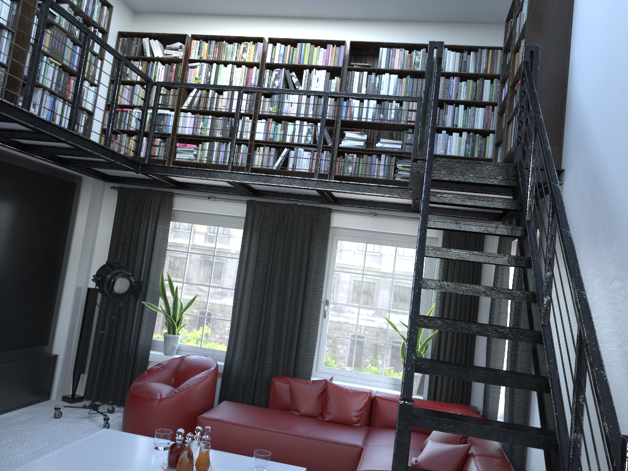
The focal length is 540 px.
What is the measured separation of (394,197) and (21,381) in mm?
4046

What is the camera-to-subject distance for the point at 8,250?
510cm

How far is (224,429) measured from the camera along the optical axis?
4614mm

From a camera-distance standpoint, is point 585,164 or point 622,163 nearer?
point 622,163

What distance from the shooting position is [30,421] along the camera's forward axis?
5.02 m

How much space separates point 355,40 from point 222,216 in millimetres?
2406

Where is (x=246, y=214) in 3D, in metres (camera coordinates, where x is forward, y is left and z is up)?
(5.91, 0.74, -0.01)

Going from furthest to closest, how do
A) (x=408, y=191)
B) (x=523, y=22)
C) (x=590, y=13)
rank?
(x=408, y=191) → (x=523, y=22) → (x=590, y=13)

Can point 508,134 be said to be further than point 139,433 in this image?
No

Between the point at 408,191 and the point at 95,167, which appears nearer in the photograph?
the point at 408,191

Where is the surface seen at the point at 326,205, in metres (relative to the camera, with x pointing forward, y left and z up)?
(5.83, -0.13, 0.09)

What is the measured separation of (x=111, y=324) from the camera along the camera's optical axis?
6.00m

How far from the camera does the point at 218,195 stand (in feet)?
19.9

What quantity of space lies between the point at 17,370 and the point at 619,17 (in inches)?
223

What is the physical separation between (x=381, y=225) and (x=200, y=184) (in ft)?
6.77

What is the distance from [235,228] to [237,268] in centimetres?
45

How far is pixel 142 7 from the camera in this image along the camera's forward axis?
6.43 m

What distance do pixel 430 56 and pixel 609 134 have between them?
1433mm

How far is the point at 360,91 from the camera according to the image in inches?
223

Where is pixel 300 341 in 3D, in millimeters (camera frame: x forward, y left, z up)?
(5617, 136, -1325)

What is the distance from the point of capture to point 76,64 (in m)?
5.18

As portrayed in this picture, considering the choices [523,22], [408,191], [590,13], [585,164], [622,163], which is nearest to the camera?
[622,163]

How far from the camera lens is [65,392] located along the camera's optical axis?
598 centimetres
